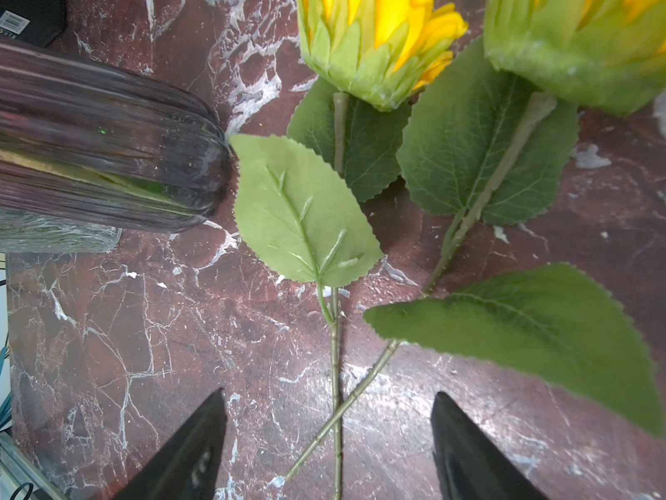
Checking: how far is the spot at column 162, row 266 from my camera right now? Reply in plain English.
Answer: It's 26.4 cm away.
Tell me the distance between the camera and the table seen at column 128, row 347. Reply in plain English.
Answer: 29.8 cm or so.
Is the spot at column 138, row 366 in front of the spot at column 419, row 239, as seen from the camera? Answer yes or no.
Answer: no
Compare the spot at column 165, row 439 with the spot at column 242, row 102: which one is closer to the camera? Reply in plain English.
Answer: It's the spot at column 242, row 102.
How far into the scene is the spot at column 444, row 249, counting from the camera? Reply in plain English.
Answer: The camera is 13.9 cm from the spot at column 444, row 249.
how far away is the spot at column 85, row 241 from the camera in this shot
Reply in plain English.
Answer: 27.7 cm or so.
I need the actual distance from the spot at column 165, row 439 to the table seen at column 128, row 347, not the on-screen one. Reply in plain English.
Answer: The distance is about 9.7 cm.
